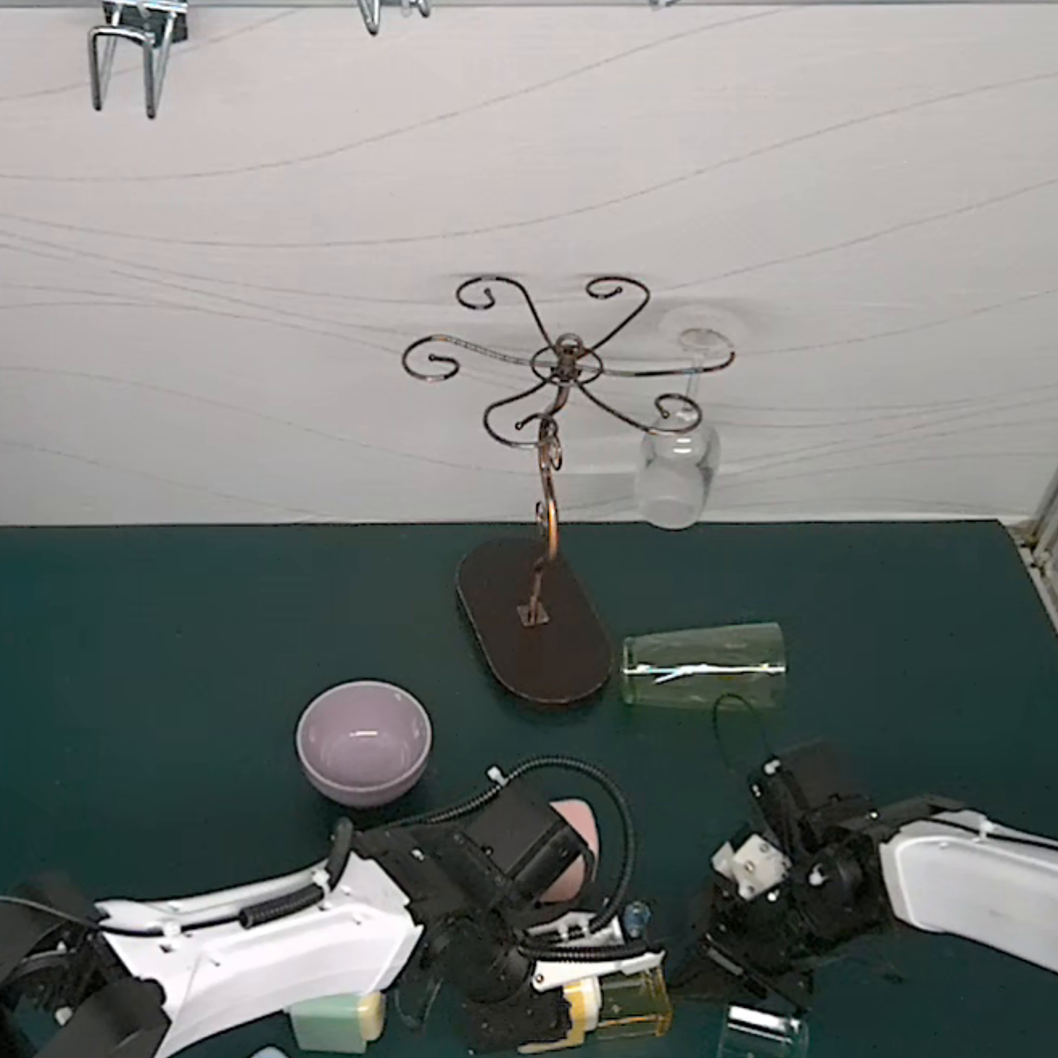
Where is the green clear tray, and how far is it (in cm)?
(760, 1049), 89.6 cm
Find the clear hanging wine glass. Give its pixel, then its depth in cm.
(681, 464), 101.3 cm
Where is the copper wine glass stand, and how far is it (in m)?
(529, 601), 1.135 m
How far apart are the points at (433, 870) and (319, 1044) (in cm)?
29.5
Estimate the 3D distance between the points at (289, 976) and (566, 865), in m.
0.234
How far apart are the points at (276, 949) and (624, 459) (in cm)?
59.4
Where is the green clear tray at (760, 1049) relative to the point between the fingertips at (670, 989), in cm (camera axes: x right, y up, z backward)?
6.6, -4.2, 1.2
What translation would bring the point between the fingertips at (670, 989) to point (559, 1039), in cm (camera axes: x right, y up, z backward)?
-9.9, 1.0, 14.4
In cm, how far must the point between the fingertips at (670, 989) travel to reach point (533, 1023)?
18.5
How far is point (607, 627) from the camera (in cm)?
113.8
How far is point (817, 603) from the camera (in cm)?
120.2
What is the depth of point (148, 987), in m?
0.479
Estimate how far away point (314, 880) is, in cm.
58.1
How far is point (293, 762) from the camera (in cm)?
99.7
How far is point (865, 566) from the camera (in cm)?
122.0
